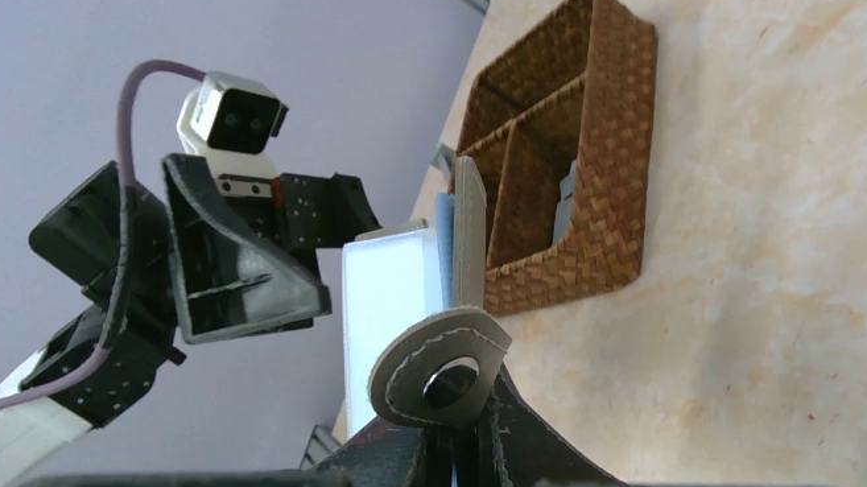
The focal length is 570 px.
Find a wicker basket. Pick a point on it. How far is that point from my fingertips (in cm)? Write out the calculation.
Where the fingertips would meet: pixel (465, 361), depth ~ 14.9 cm
Wicker basket: pixel (560, 107), depth ~ 48.4 cm
Ahead = object depth - fingertip depth = 48.4 - 14.9 = 33.5 cm
Right of the fingertips ~ 7.1 cm
Down from the fingertips ~ -16.9 cm
Total distance = sqrt(ahead**2 + right**2 + down**2) = sqrt(33.5**2 + 7.1**2 + (-16.9)**2) = 38.2 cm
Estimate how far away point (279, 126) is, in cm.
37.0
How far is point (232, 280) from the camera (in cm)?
29.2
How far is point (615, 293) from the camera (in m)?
0.448
